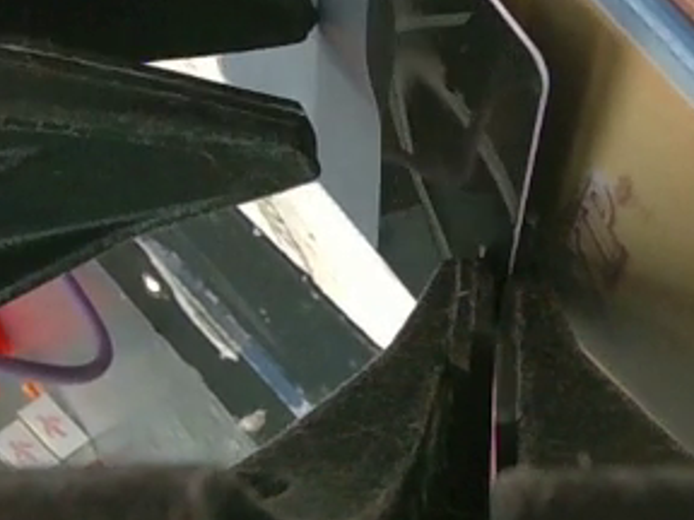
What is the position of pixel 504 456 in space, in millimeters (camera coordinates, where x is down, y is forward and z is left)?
(15, 82, -12)

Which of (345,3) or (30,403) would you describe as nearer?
(345,3)

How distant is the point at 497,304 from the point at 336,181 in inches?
2.82

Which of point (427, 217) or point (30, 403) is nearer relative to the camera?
point (427, 217)

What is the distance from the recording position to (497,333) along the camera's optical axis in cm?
11.4

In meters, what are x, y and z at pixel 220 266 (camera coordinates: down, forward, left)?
(0.001, 0.302, 0.033)

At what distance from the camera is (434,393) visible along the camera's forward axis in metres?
0.095

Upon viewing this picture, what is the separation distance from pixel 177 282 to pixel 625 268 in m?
0.240

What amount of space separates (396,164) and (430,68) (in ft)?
0.087

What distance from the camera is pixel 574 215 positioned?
12.9cm

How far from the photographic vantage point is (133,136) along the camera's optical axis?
0.444 feet

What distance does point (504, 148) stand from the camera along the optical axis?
0.131 metres

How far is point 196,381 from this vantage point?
40.2 cm

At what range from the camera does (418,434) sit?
0.086 meters

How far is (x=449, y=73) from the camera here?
0.135m

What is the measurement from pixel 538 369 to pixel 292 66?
0.095m

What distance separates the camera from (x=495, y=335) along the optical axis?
0.113 meters

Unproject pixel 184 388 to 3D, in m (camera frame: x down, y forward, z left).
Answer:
(0.048, 0.426, 0.059)

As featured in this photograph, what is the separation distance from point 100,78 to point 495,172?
0.166 feet

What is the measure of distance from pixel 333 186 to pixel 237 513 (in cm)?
15.5
